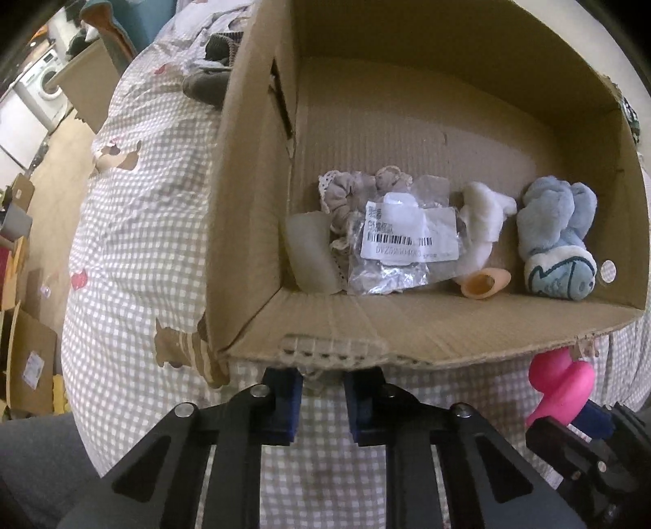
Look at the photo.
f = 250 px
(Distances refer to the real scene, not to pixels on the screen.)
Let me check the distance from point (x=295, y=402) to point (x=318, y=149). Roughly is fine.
~14 cm
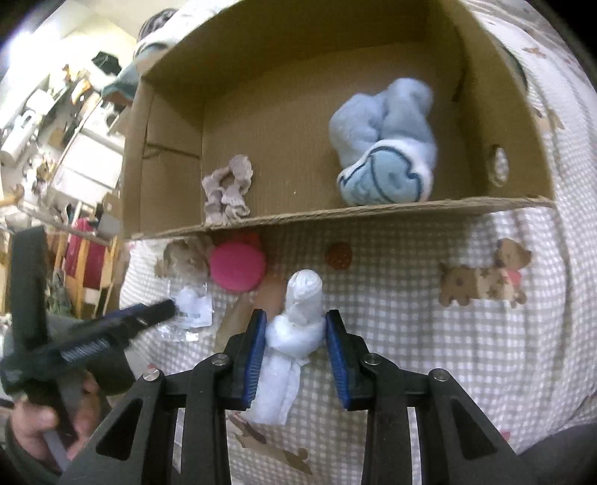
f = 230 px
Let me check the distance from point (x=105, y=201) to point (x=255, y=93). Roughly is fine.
~212 cm
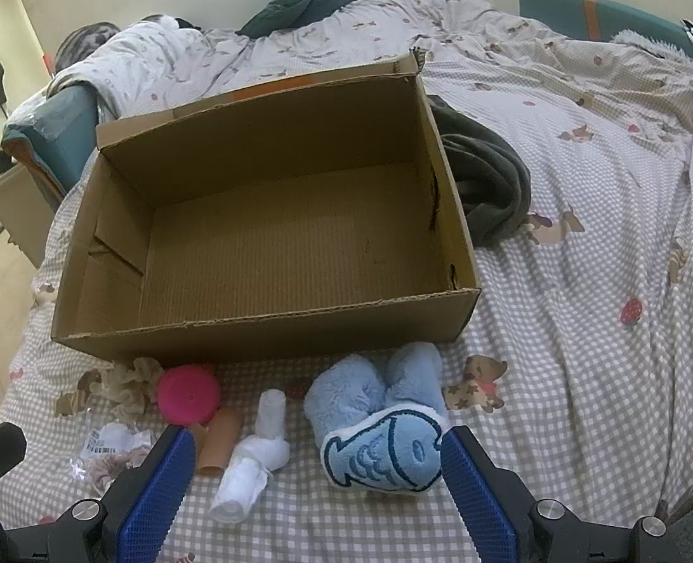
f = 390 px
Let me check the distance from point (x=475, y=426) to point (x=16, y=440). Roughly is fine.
~24 cm
